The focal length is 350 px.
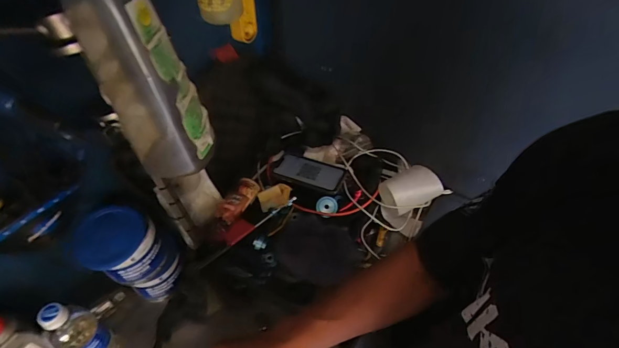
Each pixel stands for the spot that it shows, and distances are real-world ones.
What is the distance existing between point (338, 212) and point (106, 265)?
399 millimetres

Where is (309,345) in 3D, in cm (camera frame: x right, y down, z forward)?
(0.0, 21.4, 44.2)

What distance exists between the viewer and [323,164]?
763 millimetres

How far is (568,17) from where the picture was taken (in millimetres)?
577

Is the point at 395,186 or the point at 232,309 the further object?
the point at 395,186

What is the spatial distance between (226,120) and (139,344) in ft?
1.428

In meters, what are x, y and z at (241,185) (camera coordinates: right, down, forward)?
(-0.137, 0.024, 0.716)

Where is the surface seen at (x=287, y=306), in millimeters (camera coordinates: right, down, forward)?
(-38, 224, 596)

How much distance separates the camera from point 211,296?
62.0 centimetres

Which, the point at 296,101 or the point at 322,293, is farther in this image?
the point at 296,101

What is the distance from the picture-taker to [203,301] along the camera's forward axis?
2.039 feet

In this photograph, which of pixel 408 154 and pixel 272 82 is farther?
pixel 408 154

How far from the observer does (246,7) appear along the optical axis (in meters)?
0.643

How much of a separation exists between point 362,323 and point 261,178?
1.377ft

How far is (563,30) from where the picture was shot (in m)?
0.587

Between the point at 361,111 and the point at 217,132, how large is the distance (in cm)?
32.8

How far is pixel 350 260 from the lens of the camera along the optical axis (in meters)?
0.604

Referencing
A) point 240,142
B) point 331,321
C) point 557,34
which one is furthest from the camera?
point 240,142

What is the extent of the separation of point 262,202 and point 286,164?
10.0 centimetres

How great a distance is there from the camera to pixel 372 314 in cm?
45.7

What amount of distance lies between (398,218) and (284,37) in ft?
1.460

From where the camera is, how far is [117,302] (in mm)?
651

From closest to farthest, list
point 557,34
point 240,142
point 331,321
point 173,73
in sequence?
point 173,73 → point 331,321 → point 557,34 → point 240,142
